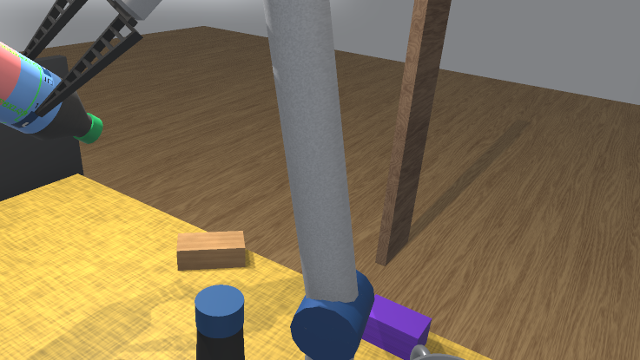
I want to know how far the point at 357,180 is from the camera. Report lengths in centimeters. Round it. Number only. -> 249
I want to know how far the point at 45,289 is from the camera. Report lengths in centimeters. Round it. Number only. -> 64
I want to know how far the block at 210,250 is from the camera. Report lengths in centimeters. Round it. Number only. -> 70
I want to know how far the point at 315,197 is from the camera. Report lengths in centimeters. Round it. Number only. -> 37
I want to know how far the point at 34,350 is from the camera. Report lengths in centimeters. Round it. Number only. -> 55
